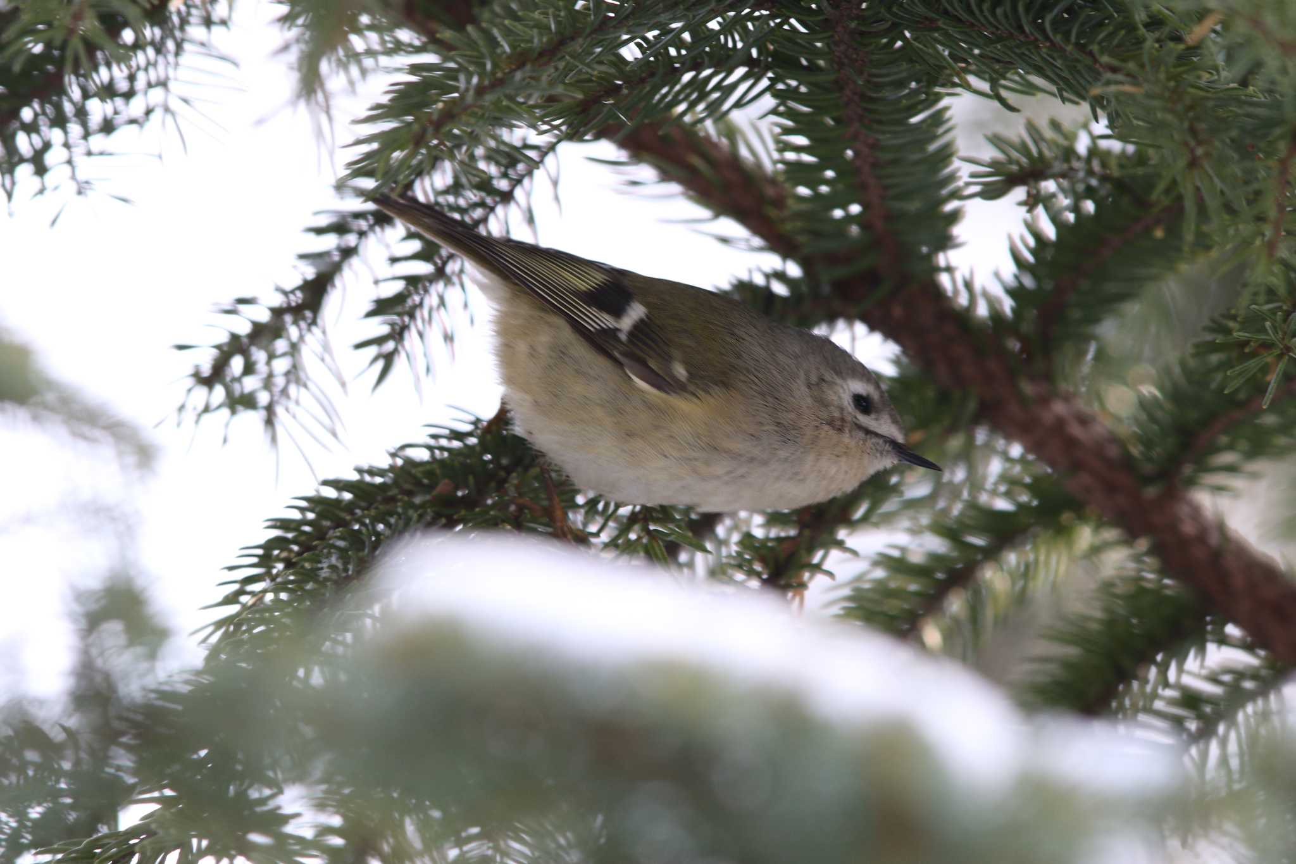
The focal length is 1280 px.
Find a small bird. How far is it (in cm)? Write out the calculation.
Pixel: (669, 381)
Edges: (373, 202), (937, 466)
Span in pixels = √((937 − 373)² + (466 − 202)²) = 623 px
Real span ≈ 9.2 cm
Depth = focal length × real span / span in pixels = 1280 × 9.2 / 623 = 18.9 cm
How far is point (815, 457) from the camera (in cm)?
18.5
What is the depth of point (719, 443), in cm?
18.1
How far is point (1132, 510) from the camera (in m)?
0.168
